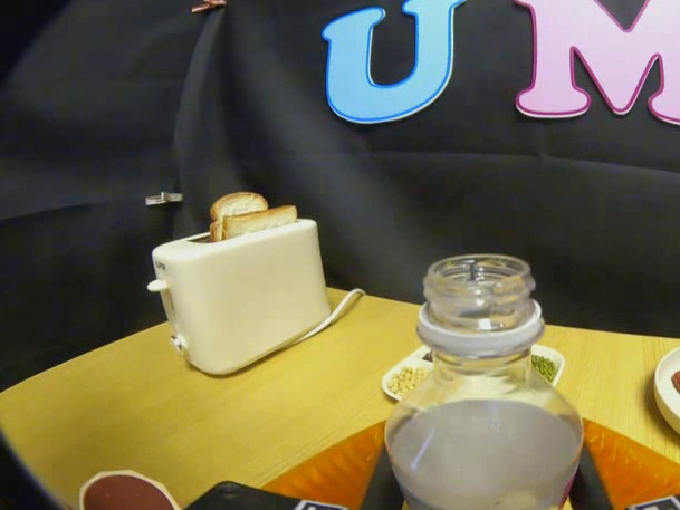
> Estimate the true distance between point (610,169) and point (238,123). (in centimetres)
~83.3 centimetres.
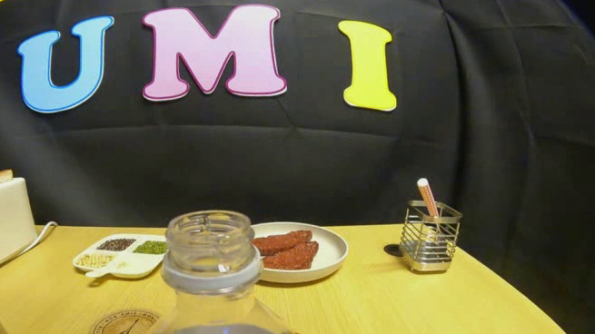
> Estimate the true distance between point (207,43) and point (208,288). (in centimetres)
~70.9 centimetres.
